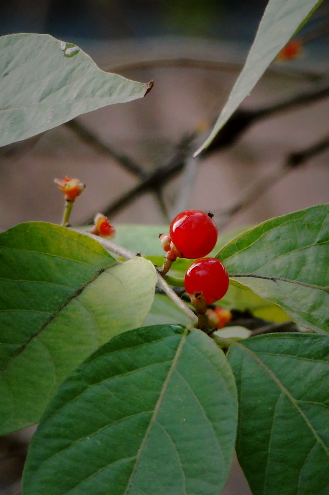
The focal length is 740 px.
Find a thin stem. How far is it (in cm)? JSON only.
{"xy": [160, 279], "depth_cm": 10.6}
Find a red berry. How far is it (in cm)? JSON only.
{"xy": [193, 233], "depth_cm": 11.0}
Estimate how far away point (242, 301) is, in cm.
16.4
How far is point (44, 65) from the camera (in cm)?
10.1
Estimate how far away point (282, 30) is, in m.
0.089
